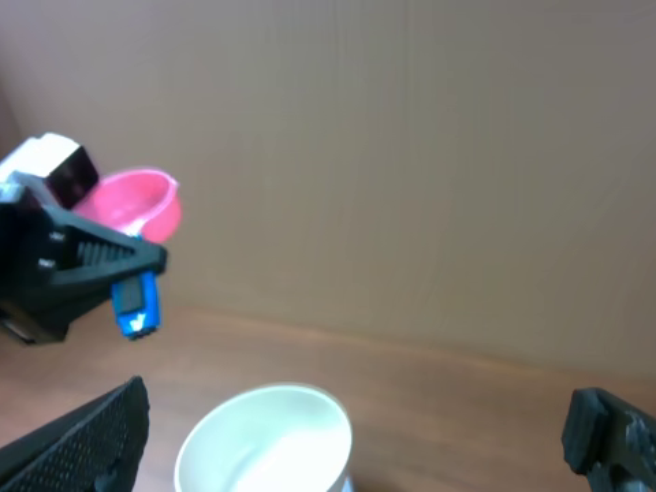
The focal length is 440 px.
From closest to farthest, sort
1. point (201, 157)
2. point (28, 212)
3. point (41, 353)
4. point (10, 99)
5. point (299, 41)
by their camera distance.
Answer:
point (28, 212) → point (299, 41) → point (201, 157) → point (41, 353) → point (10, 99)

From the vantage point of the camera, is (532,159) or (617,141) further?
(532,159)

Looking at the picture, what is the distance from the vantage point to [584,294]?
1.815 ft

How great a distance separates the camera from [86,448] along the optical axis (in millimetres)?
78

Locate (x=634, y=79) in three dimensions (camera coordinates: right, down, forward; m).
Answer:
(0.322, -0.174, 0.435)

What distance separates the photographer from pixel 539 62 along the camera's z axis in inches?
18.50

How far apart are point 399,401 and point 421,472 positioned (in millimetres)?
114

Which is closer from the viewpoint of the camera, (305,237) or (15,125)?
(305,237)

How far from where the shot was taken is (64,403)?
69.3cm

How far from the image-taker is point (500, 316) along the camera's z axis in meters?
0.620

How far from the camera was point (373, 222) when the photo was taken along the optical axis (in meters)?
0.652

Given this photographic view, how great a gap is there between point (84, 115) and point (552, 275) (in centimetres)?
82.6

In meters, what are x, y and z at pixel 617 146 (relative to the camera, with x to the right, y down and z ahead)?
(0.324, -0.111, 0.468)

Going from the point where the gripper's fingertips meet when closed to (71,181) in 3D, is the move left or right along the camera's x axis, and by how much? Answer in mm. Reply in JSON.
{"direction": "left", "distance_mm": 189}

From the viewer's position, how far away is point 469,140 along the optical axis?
54.0cm

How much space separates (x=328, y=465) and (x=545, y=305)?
0.354 metres

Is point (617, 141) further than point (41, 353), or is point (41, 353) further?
point (41, 353)

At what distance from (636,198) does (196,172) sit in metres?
0.647

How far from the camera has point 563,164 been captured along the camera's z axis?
501mm

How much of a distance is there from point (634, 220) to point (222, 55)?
0.589 m

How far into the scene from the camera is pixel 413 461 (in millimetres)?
506

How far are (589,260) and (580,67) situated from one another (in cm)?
23.3

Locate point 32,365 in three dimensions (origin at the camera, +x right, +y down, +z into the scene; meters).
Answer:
(-0.508, 0.207, 0.804)

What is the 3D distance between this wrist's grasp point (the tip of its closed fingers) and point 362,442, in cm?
49.5

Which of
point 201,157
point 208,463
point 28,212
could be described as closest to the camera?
point 28,212

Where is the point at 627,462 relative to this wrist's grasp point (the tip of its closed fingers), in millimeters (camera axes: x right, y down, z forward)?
(45, 4, -21)

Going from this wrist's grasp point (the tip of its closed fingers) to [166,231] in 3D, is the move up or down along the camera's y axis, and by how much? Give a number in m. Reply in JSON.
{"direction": "up", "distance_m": 0.045}
